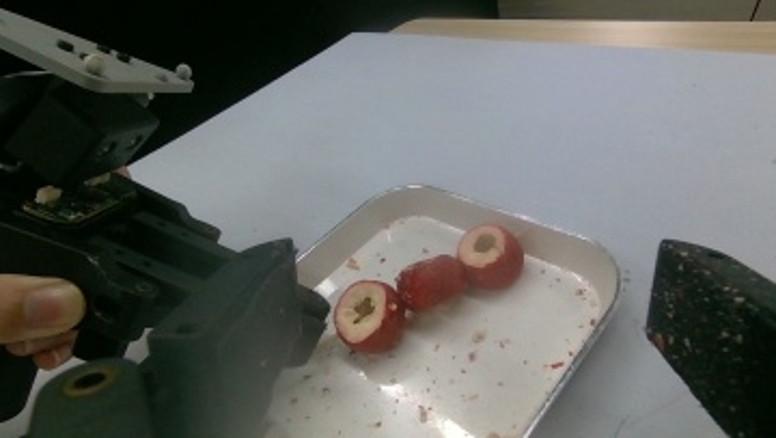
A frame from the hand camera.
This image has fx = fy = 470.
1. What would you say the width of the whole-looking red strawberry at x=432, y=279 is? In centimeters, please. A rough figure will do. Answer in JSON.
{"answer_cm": 2}
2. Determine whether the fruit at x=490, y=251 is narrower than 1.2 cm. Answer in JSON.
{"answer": false}
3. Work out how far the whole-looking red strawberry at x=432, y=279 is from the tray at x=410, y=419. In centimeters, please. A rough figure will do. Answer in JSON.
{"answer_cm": 6}
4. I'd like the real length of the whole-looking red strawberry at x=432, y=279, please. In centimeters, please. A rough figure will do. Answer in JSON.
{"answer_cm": 3}
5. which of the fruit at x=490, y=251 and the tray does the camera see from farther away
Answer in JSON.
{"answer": "fruit"}
